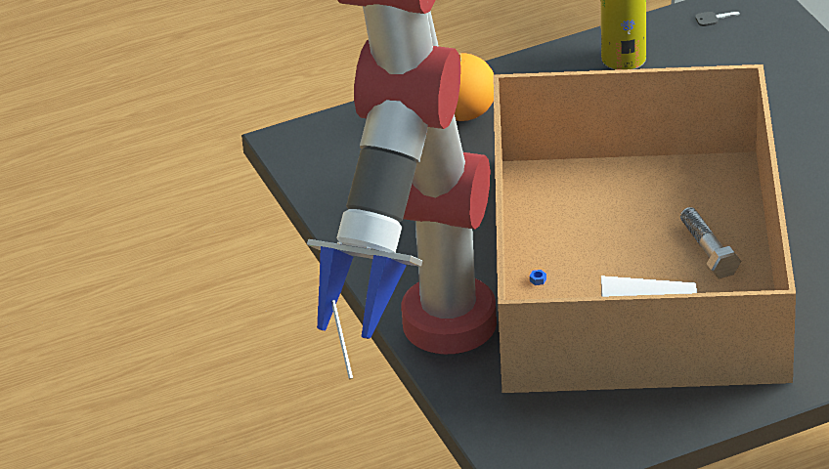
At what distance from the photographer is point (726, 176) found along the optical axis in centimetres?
335.2

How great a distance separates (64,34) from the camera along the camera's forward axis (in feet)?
17.312

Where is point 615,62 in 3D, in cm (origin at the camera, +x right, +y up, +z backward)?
(23.7, 20.3, -351.5)

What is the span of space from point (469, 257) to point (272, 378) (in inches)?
57.43

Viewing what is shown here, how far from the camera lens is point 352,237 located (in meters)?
2.773

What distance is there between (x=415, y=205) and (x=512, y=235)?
10.83 inches

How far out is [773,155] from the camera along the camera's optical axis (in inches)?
125.35

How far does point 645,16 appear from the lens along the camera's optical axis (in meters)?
3.497

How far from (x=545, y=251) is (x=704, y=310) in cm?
29.4

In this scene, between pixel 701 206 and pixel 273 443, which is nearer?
pixel 701 206

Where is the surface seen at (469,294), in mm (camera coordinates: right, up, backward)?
(58, -63, -3129)

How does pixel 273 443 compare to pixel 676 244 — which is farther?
pixel 273 443

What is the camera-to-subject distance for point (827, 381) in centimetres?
307.6

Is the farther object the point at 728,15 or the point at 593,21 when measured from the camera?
the point at 593,21

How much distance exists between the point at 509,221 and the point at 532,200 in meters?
0.044

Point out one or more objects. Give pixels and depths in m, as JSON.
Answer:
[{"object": "key", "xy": [712, 18], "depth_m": 3.598}]

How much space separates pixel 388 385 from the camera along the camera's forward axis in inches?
176.92

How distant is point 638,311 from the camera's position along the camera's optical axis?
118.87 inches
